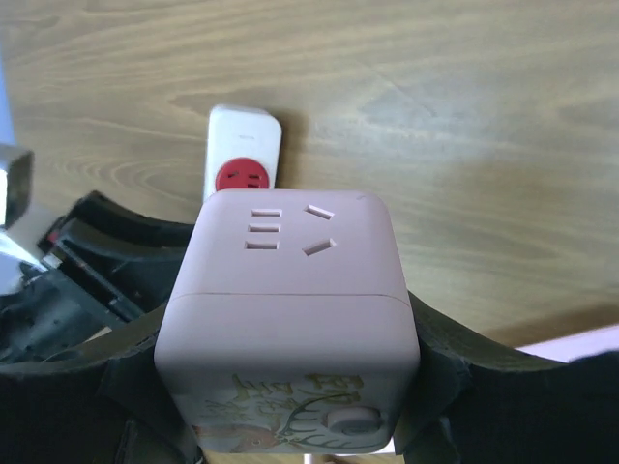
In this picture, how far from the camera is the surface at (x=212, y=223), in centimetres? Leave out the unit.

11

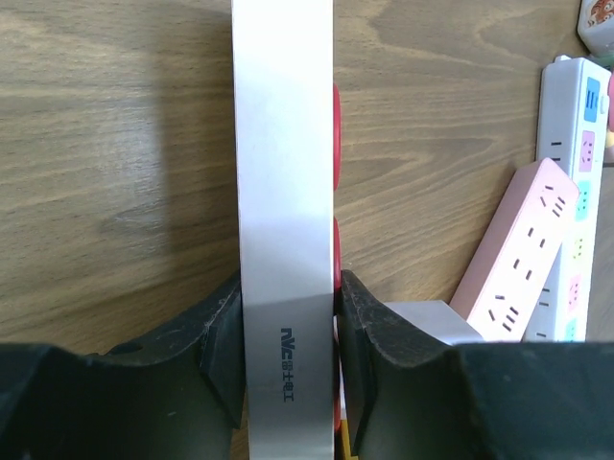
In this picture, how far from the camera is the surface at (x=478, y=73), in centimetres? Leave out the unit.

25

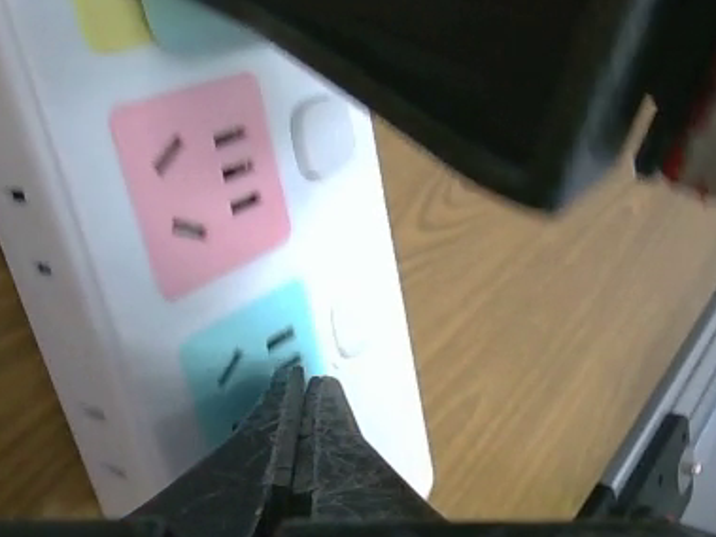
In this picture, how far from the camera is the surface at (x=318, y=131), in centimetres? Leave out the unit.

15

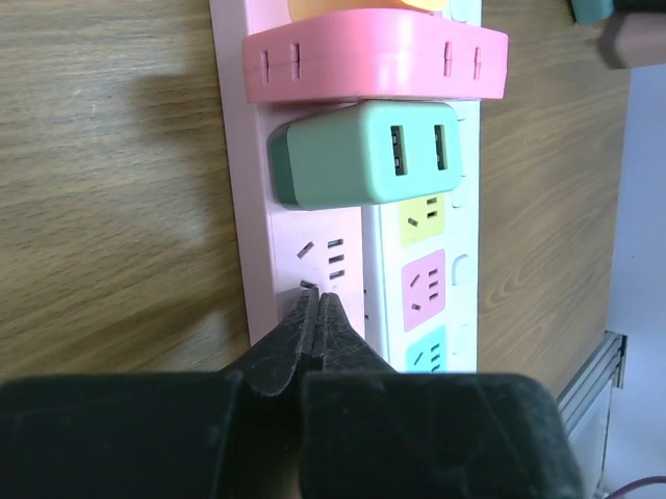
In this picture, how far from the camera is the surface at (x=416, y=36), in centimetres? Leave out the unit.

9

